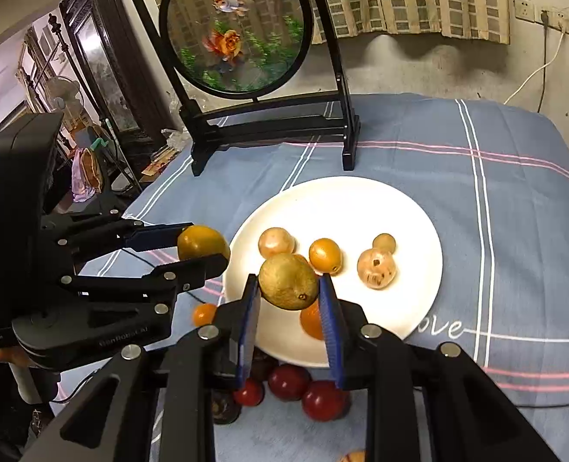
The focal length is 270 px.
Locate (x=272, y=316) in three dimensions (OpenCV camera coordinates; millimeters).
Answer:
(-13, 98, 290)

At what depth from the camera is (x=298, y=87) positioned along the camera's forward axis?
1.063 meters

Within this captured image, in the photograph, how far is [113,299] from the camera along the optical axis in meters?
0.112

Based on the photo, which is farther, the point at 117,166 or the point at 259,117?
the point at 117,166

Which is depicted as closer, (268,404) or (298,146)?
(268,404)

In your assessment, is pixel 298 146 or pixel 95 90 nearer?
pixel 298 146

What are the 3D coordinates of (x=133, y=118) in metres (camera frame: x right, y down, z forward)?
(-0.962, -0.696, 1.373)

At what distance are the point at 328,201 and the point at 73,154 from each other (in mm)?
3136

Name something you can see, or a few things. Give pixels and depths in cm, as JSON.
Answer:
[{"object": "yellow-green fruit", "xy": [289, 286], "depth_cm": 11.6}]

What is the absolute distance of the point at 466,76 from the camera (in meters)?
0.693

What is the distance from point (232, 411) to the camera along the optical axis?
0.224 m

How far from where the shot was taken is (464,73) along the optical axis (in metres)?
0.690

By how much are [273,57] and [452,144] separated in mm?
336

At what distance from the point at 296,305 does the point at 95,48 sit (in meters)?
1.857

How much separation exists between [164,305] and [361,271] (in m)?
0.209

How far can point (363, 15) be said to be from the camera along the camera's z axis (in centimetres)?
66.5

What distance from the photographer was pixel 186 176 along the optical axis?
1.850 feet

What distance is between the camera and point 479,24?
1.483 feet
